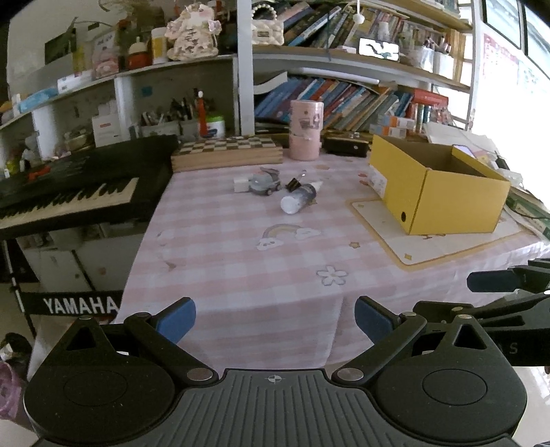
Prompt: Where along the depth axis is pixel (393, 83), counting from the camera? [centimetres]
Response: 84.3 centimetres.

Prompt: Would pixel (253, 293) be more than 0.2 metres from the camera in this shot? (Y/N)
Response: Y.

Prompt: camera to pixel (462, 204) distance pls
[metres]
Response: 0.355 metres.

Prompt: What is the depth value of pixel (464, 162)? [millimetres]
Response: 470 millimetres.

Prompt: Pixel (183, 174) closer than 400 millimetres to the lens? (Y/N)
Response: N.

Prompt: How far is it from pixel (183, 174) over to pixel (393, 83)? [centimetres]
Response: 89.2 centimetres.

